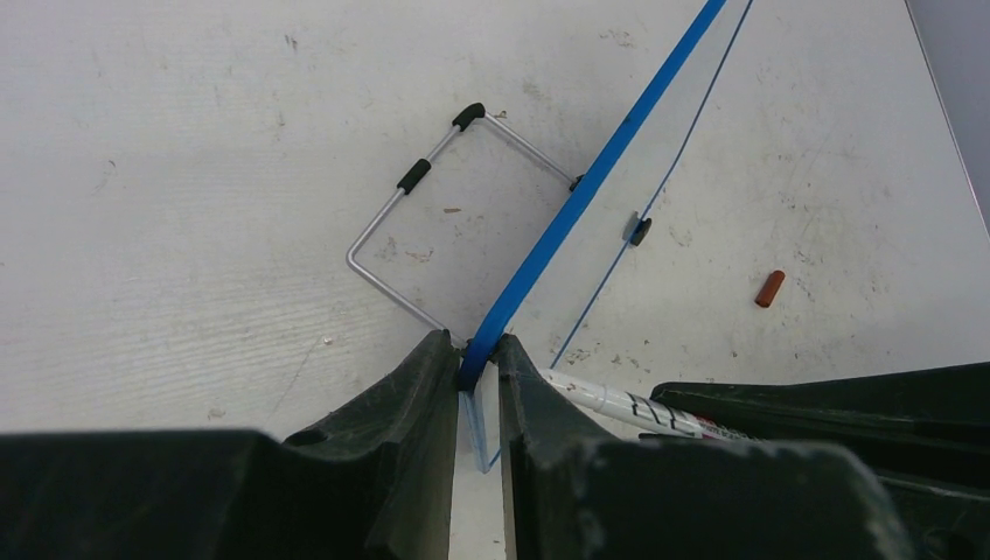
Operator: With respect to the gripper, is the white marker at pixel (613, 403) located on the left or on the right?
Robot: Right.
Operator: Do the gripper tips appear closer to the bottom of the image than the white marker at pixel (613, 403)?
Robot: No.
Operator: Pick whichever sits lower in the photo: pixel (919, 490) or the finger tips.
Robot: Pixel (919, 490).
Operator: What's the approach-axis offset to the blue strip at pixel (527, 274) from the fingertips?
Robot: Roughly 0.3 inches.
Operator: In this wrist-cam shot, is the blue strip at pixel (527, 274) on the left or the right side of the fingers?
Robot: Right.
